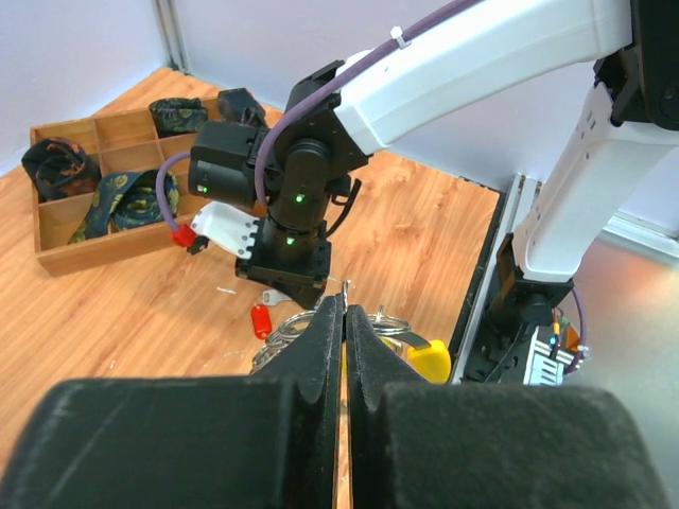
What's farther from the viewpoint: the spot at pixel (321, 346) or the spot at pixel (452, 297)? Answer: The spot at pixel (452, 297).
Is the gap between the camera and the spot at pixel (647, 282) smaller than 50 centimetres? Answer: No.
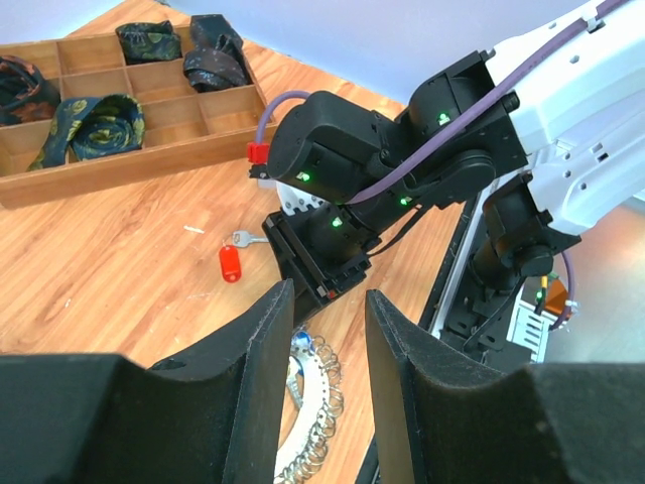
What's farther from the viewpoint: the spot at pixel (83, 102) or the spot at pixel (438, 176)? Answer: The spot at pixel (83, 102).
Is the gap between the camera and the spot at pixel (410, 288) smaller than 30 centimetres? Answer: No.
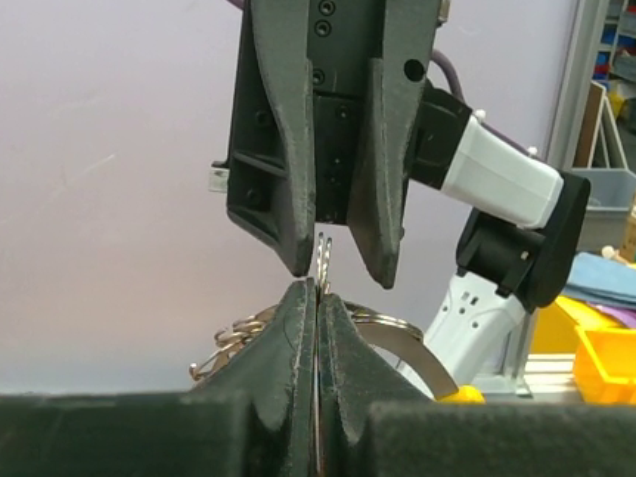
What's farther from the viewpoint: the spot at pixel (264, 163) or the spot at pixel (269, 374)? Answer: The spot at pixel (264, 163).
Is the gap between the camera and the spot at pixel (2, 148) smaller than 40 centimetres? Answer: No.
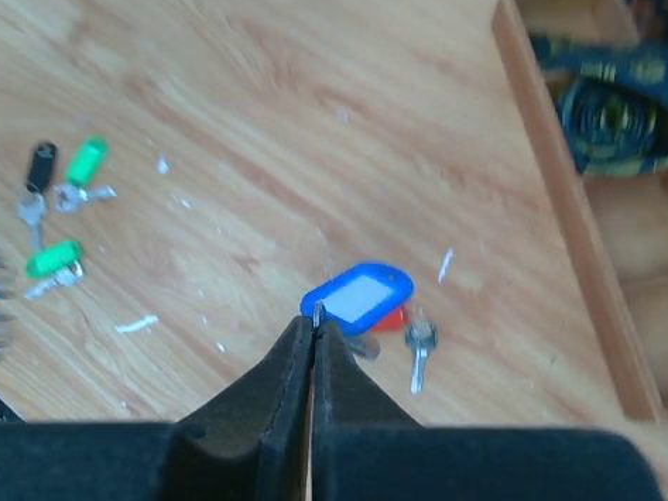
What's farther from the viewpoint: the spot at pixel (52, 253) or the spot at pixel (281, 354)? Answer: The spot at pixel (52, 253).
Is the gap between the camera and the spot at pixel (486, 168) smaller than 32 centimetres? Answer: No.
